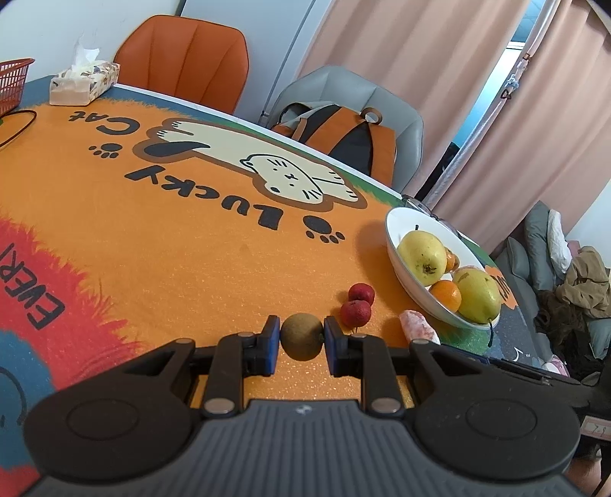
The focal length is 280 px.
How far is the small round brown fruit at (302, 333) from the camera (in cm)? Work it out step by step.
Actual size ≈ 2.5 cm
Edge pixels: (302, 312), (302, 361)
Size in the image = 361 - 312 = 49 px
Distance = focal length * actual size / size in the image = 280 * 2.5 / 49 = 14.3 cm
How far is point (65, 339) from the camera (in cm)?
12.9
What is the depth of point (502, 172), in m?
1.43
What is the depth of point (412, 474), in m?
0.04
